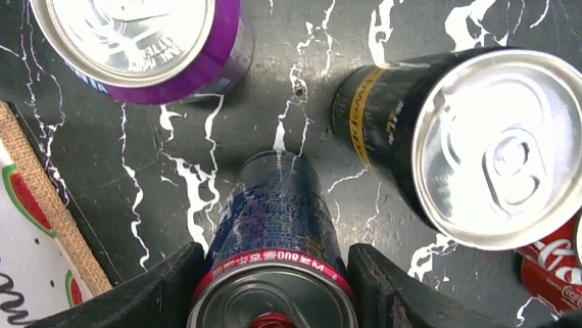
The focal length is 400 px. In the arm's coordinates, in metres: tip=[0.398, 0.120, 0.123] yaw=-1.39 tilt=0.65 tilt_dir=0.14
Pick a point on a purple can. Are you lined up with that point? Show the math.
Purple can: at (151, 30)
Where the gripper would land, going straight down: (279, 250)
Error right in the image: about -0.038 m
Error up in the image: about 0.074 m
Image right, in the arm's axes = (cos(yaw), sin(yaw)) = (cos(-1.39), sin(-1.39)) = (0.180, -0.984)
Image up, in the arm's axes = (-sin(yaw), cos(yaw)) = (0.984, 0.180)
Move = error right * image right + error up * image up = -0.038 * (0.180, -0.984) + 0.074 * (0.984, 0.180) = (0.066, 0.051) m
Goal = tip + move = (0.398, 0.120) + (0.066, 0.051) = (0.464, 0.171) m
Length of the move = sqrt(0.066^2 + 0.051^2) = 0.083 m
Lined up (within 0.02 m)? 0.083 >= 0.02, so no
